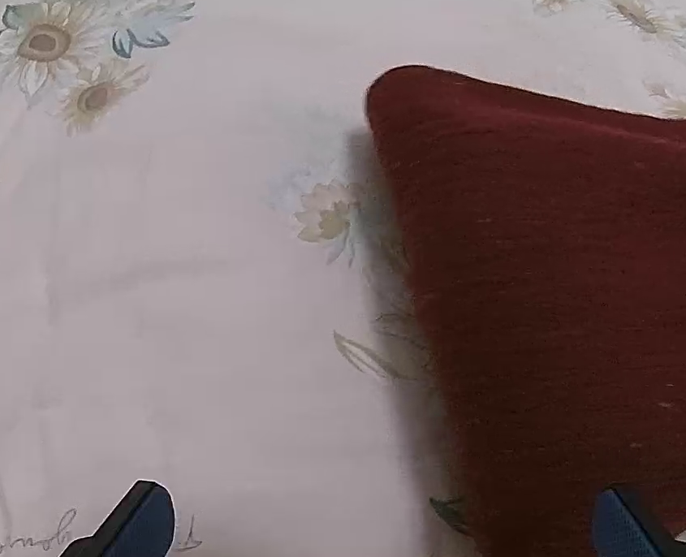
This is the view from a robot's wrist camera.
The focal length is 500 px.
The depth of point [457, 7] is 0.355 metres.
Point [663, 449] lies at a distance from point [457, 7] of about 0.354 metres.
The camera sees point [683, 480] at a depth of 0.131 metres.
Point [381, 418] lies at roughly 0.198 metres from the camera.
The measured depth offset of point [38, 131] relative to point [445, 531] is 0.087 metres.
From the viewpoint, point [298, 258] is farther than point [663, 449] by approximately 0.095 metres.
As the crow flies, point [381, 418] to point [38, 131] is 0.267 metres.
